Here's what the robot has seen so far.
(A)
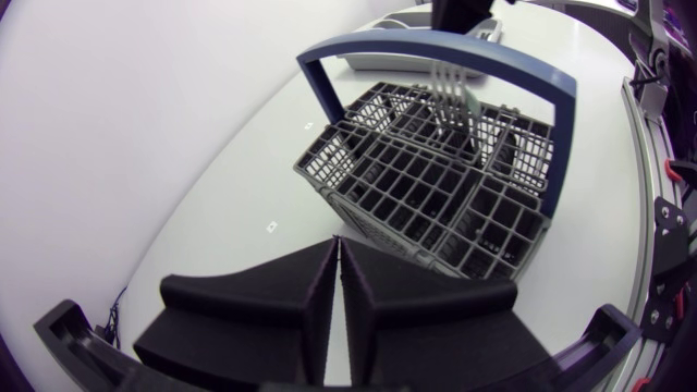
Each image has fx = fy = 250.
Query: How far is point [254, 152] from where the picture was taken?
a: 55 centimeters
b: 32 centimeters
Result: a
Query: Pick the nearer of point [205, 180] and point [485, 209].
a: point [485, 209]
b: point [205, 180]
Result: a
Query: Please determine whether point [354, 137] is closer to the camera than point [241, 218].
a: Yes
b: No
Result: a
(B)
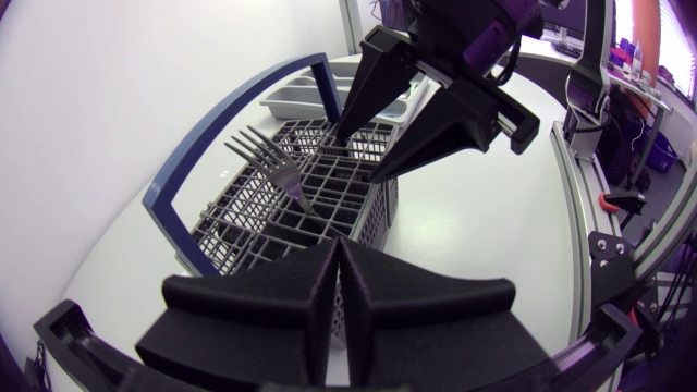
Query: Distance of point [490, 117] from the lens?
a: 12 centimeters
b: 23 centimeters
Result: a
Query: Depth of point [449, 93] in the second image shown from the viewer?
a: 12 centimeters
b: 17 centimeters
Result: a
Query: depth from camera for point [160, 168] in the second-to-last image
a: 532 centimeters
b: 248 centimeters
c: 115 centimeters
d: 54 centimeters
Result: d
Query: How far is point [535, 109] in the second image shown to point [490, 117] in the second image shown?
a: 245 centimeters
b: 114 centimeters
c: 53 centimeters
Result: c
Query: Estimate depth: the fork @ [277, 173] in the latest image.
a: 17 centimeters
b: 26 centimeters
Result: a
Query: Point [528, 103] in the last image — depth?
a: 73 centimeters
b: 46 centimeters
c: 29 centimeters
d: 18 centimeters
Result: b
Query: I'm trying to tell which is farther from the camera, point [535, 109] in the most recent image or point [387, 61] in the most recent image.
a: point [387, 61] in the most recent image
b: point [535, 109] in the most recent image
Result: b
